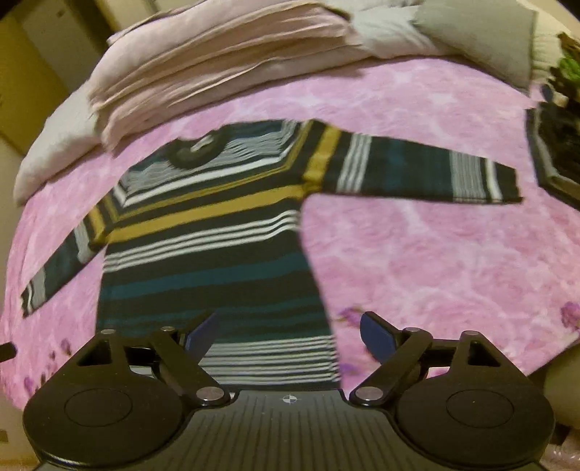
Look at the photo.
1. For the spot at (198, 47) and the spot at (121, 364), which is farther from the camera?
The spot at (198, 47)
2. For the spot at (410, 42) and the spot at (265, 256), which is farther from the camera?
The spot at (410, 42)
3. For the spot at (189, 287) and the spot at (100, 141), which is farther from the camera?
The spot at (100, 141)
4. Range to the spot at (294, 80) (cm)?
About 59.1 centimetres
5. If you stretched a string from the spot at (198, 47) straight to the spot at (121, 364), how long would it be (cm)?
About 69.1 centimetres
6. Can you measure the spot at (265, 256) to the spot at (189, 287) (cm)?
About 14.0 centimetres
